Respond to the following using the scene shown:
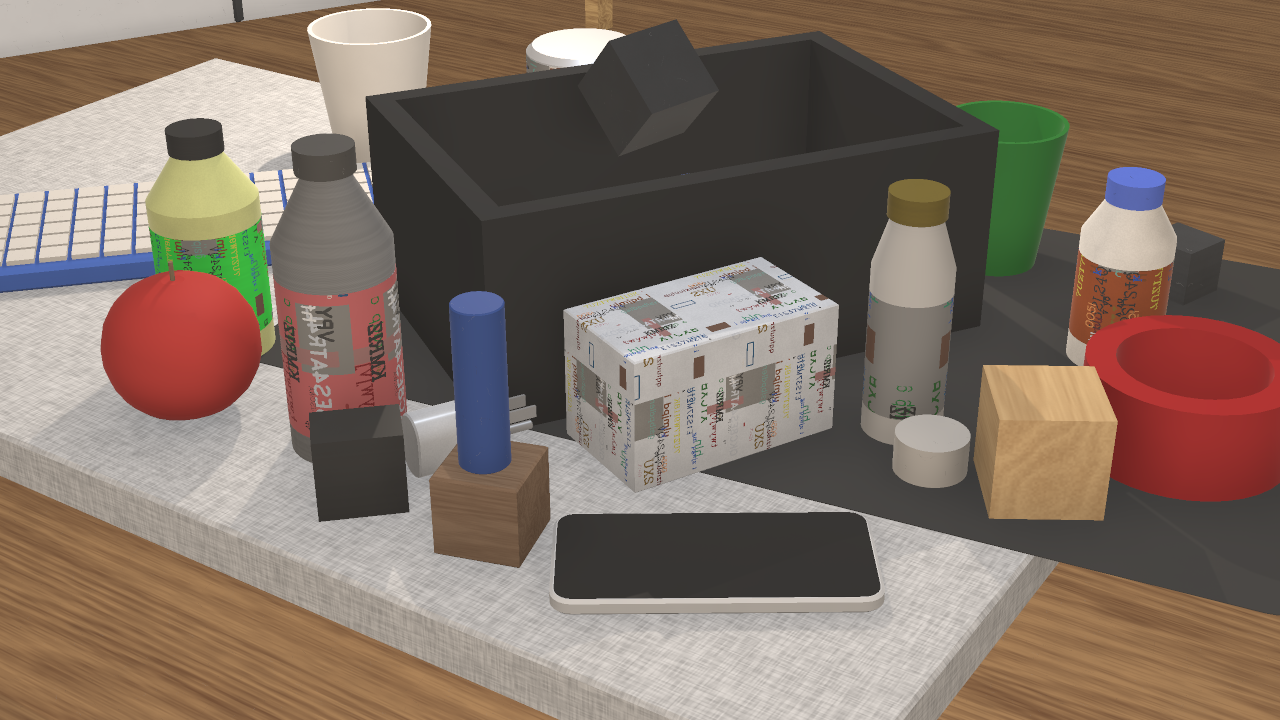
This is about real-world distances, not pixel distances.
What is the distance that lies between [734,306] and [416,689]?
3.429ft

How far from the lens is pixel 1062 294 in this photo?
1043mm

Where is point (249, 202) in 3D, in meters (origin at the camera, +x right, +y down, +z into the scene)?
(-0.211, -0.085, 0.939)

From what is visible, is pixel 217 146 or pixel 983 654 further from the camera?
pixel 217 146

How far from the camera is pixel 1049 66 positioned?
3.587 meters

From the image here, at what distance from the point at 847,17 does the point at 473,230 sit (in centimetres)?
316.8

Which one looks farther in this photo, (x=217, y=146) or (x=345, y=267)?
(x=217, y=146)

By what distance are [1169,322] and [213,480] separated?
0.495 meters

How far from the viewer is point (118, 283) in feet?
3.486

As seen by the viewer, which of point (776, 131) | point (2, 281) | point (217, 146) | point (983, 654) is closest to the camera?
point (983, 654)

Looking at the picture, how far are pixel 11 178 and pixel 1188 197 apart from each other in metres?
2.232

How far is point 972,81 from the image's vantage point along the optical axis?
3.505 m

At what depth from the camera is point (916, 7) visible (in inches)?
156.06

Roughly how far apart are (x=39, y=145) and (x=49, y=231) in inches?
8.26

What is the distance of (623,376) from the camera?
826 millimetres

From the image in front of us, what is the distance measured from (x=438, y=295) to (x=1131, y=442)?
1.212 feet

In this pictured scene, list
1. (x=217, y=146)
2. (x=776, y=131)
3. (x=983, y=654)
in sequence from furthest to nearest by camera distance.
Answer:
(x=776, y=131)
(x=217, y=146)
(x=983, y=654)

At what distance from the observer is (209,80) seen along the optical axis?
1.401 meters

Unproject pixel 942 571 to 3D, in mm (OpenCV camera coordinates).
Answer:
(138, 96, 789)

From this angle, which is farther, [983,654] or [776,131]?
[776,131]

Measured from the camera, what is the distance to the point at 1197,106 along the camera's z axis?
11.053 feet

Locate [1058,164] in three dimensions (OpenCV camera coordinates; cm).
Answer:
(25.1, -11.7, 104.1)

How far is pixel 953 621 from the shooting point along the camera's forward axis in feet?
2.479
